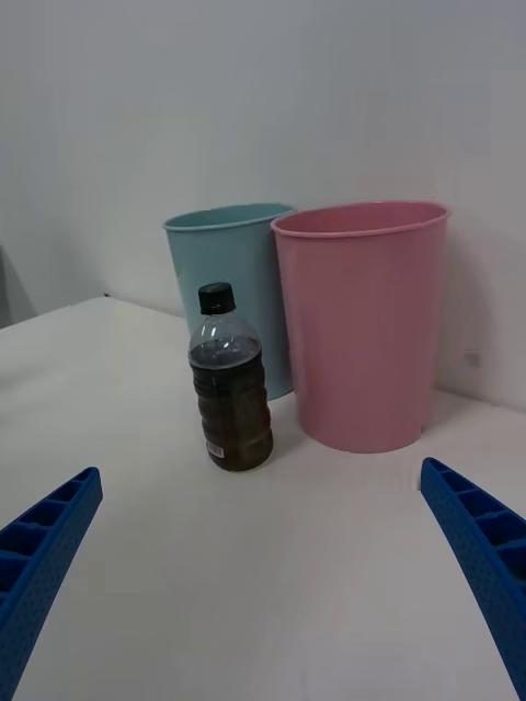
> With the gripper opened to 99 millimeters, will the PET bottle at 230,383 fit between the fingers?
Yep.
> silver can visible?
Nope.
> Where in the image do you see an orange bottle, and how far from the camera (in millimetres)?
I can't find the orange bottle in this picture.
